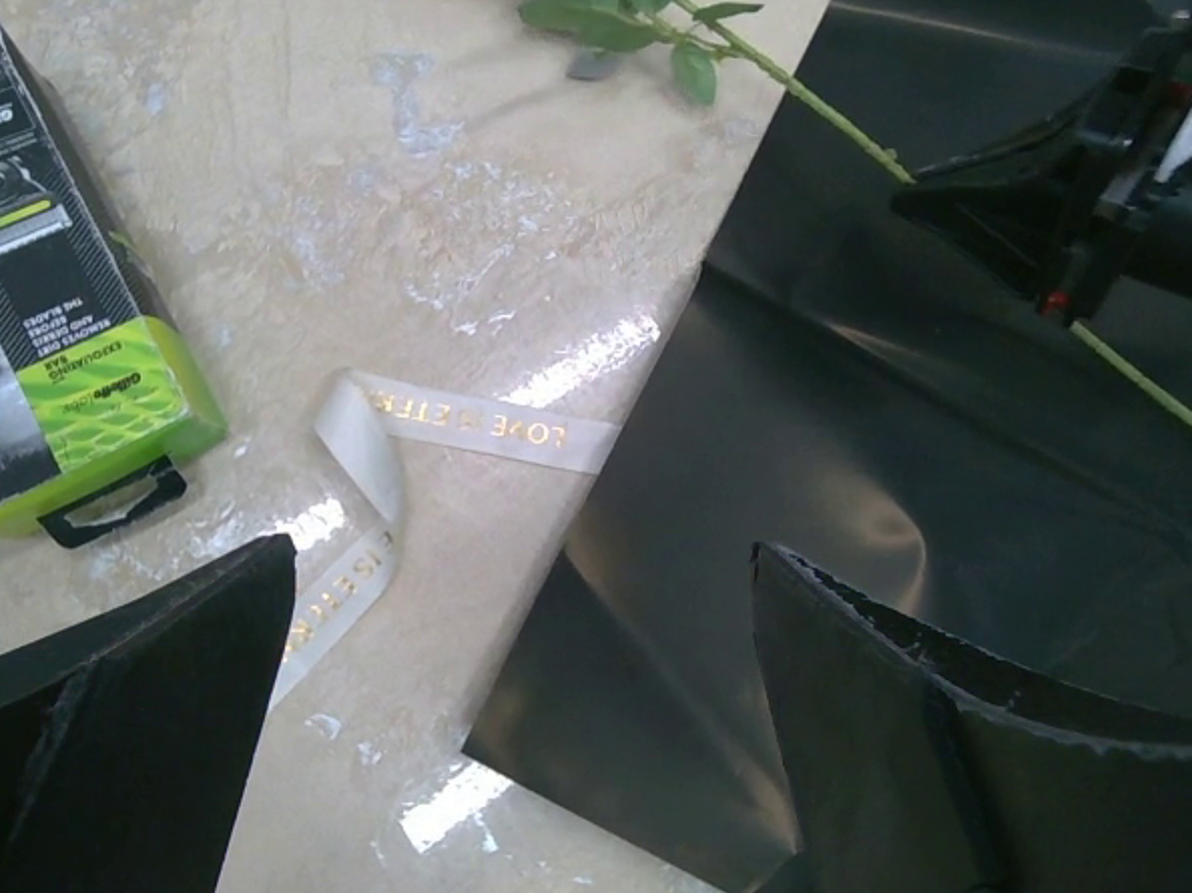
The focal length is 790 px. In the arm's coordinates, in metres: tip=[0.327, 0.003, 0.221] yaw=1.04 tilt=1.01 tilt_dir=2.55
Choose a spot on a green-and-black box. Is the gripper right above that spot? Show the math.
Green-and-black box: at (57, 386)
Spot straight below the gripper: (491, 556)
Offset right in the picture ~ -0.163 m
Offset up in the picture ~ 0.061 m
Picture right, in the arm's axes = (cos(yaw), sin(yaw)) = (cos(1.04), sin(1.04)) = (0.506, 0.862)
Picture up, in the arm's axes = (-sin(yaw), cos(yaw)) = (-0.862, 0.506)
Move = offset right * picture right + offset up * picture up = -0.163 * (0.506, 0.862) + 0.061 * (-0.862, 0.506) = (-0.135, -0.110) m
New position = tip + move = (0.327, 0.003) + (-0.135, -0.110) = (0.192, -0.107) m
Distance to move = sqrt((-0.135)**2 + (-0.110)**2) = 0.174 m
Lined up (within 0.02 m)? 0.174 >= 0.02, so no
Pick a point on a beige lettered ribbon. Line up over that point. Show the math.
Beige lettered ribbon: at (370, 410)
Spot straight below the gripper: (491, 556)
Offset right in the picture ~ -0.053 m
Offset up in the picture ~ 0.061 m
Picture right, in the arm's axes = (cos(yaw), sin(yaw)) = (cos(1.04), sin(1.04)) = (0.506, 0.862)
Picture up, in the arm's axes = (-sin(yaw), cos(yaw)) = (-0.862, 0.506)
Move = offset right * picture right + offset up * picture up = -0.053 * (0.506, 0.862) + 0.061 * (-0.862, 0.506) = (-0.079, -0.015) m
New position = tip + move = (0.327, 0.003) + (-0.079, -0.015) = (0.248, -0.012) m
Distance to move = sqrt((-0.079)**2 + (-0.015)**2) = 0.080 m
Lined up before the move (within 0.02 m)? 0.080 >= 0.02, so no
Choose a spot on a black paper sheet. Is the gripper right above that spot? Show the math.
Black paper sheet: at (855, 406)
Spot straight below the gripper: (491, 556)
Offset right in the picture ~ 0.177 m
Offset up in the picture ~ 0.074 m
Picture right, in the arm's axes = (cos(yaw), sin(yaw)) = (cos(1.04), sin(1.04)) = (0.506, 0.862)
Picture up, in the arm's axes = (-sin(yaw), cos(yaw)) = (-0.862, 0.506)
Move = offset right * picture right + offset up * picture up = 0.177 * (0.506, 0.862) + 0.074 * (-0.862, 0.506) = (0.026, 0.190) m
New position = tip + move = (0.327, 0.003) + (0.026, 0.190) = (0.353, 0.193) m
Distance to move = sqrt(0.026**2 + 0.190**2) = 0.192 m
Lined up (within 0.02 m)? 0.192 >= 0.02, so no
